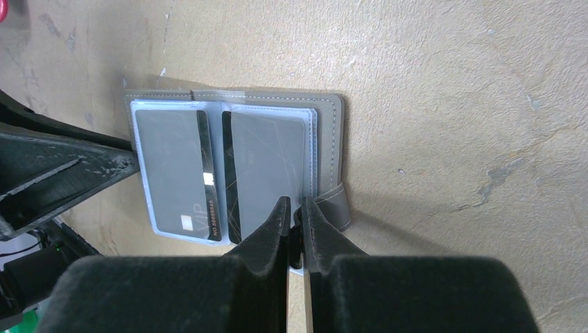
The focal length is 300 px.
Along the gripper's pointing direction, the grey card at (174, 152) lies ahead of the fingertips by 4.5 cm.
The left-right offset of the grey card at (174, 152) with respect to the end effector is 7.7 cm left.
